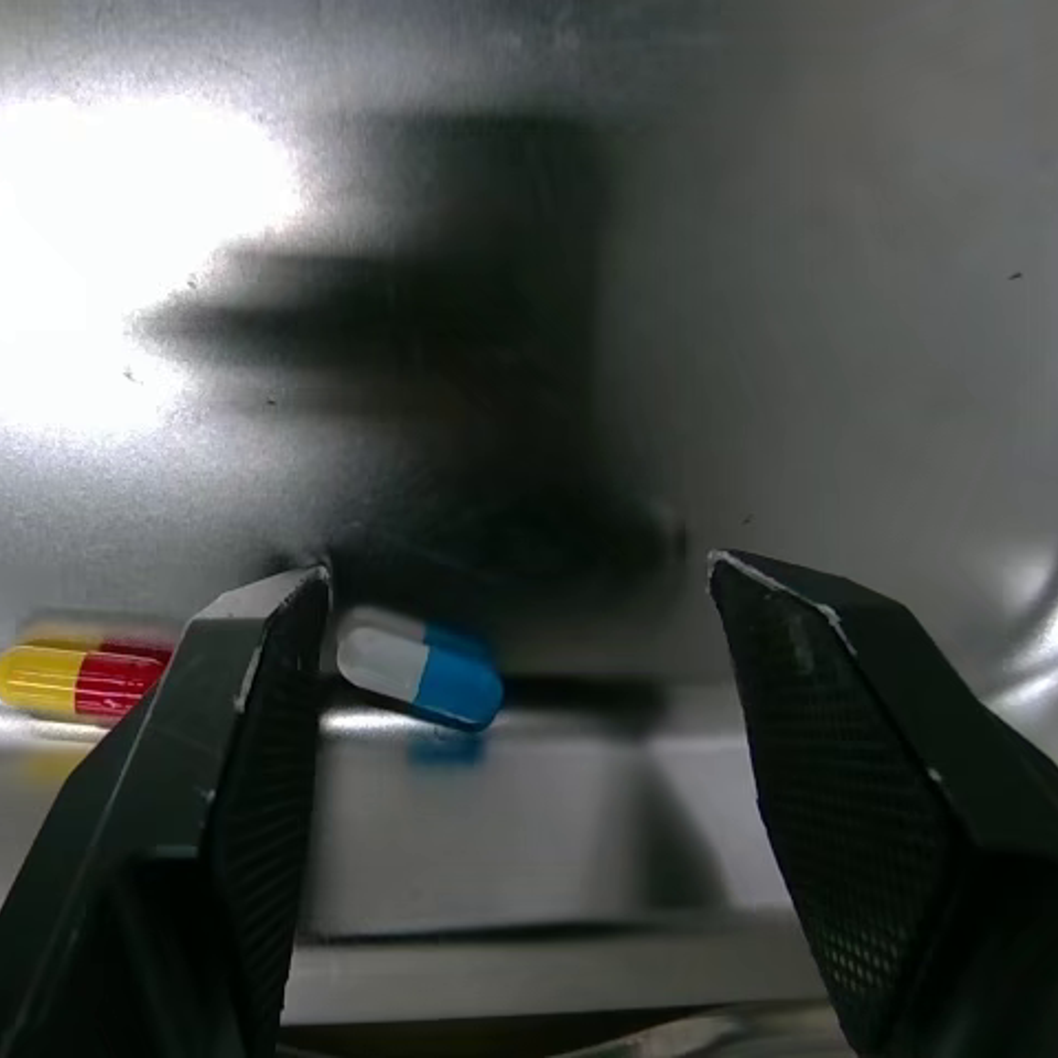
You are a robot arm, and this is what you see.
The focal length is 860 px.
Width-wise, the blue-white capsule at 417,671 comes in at 1.0 cm.
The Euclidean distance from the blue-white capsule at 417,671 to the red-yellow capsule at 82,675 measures 3.9 cm.
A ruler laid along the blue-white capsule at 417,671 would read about 2.1 cm.
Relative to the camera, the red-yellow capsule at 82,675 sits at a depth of 9.9 cm.
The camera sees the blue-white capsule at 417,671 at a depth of 10.3 cm.
